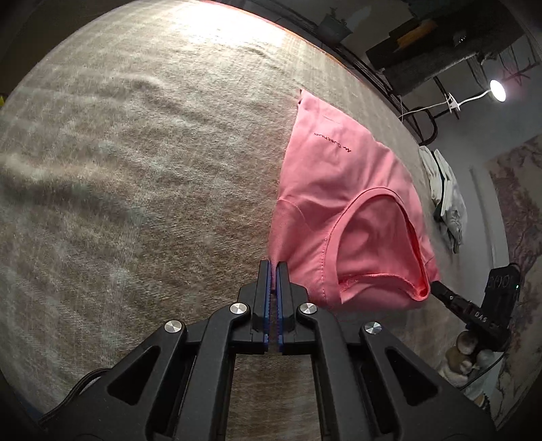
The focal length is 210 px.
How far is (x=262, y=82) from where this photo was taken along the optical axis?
202mm

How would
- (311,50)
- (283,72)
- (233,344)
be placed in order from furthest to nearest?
1. (311,50)
2. (283,72)
3. (233,344)

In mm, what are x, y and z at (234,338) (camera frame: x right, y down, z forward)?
(-13, 45, 66)

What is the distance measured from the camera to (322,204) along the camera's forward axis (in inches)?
6.04

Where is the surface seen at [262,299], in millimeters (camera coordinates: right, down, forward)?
(-4, 38, 88)

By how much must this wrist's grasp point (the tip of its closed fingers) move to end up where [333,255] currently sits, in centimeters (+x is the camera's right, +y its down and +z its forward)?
(4.4, -0.6, 1.1)

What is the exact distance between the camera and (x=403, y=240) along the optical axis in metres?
0.20

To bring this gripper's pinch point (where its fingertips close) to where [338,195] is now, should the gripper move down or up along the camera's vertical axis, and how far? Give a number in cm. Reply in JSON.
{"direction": "up", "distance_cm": 5.1}

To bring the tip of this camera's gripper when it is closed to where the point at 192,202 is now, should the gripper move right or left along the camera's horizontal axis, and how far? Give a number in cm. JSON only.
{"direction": "left", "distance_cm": 5.2}

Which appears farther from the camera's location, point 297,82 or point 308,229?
point 297,82

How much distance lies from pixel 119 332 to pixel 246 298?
0.09 metres

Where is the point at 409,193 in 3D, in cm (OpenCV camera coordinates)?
(19.6, -3.1, 24.8)

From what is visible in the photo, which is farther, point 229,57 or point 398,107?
point 398,107

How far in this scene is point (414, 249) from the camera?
21.3 cm

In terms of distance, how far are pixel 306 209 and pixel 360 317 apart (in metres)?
0.13

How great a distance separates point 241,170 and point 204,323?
11.5cm

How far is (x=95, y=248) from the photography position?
3.62 inches

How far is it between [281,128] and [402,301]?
23.1 centimetres

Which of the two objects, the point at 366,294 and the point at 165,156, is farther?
the point at 366,294

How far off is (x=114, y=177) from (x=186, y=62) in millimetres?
144

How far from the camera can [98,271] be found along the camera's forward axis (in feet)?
0.29

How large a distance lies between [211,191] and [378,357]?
134 millimetres

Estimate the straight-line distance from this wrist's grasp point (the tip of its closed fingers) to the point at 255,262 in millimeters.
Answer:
16

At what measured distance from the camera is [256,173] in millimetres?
163

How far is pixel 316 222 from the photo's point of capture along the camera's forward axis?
0.15 metres

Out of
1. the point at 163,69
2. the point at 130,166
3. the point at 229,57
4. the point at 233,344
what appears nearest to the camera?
the point at 233,344

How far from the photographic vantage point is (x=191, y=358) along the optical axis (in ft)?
0.20
